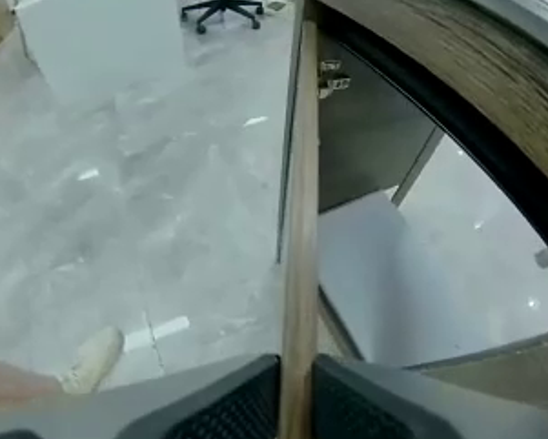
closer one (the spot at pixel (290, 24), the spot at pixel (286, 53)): the spot at pixel (286, 53)
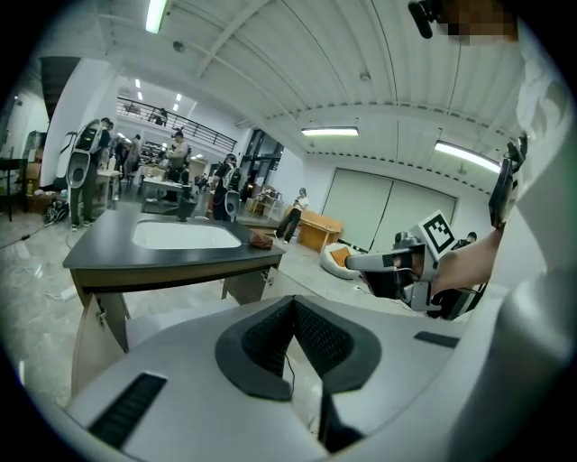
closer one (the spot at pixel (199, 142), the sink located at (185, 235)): the sink located at (185, 235)
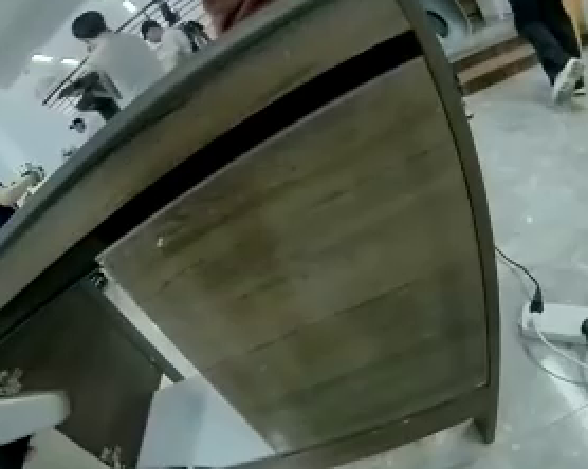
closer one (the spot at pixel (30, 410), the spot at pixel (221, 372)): the spot at pixel (30, 410)
